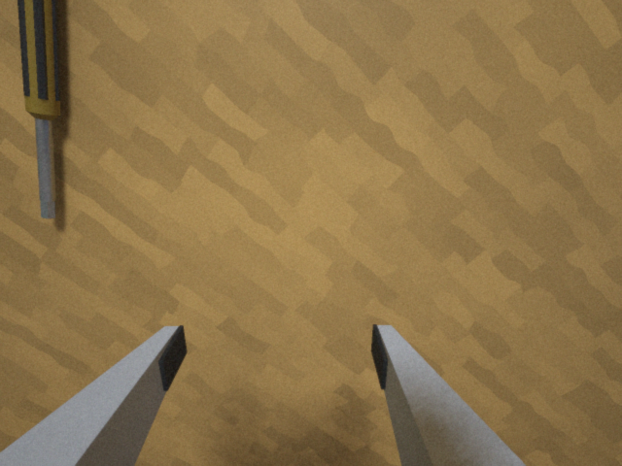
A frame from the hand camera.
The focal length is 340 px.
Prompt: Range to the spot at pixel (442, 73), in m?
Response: Close to 0.170 m.

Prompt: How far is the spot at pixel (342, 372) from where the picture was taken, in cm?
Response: The camera is 23.4 cm from the spot at pixel (342, 372).

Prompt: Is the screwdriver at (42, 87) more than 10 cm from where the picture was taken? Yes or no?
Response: Yes

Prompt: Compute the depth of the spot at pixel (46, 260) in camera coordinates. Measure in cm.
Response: The spot at pixel (46, 260) sits about 20.6 cm away.

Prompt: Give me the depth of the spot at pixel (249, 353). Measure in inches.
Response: Somewhere near 9.0 in.

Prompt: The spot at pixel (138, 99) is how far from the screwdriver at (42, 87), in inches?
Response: About 1.6 in apart.

